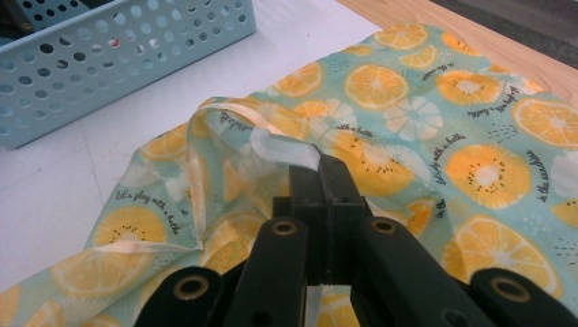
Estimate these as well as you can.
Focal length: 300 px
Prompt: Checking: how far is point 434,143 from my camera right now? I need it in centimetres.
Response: 21.5 centimetres.

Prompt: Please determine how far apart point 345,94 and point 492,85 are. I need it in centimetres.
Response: 11.5 centimetres.

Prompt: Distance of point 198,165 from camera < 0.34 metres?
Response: Yes.

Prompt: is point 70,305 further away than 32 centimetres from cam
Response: No.

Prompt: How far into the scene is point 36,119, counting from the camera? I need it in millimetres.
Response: 257 millimetres.

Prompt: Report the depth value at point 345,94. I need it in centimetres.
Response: 24.9 centimetres.

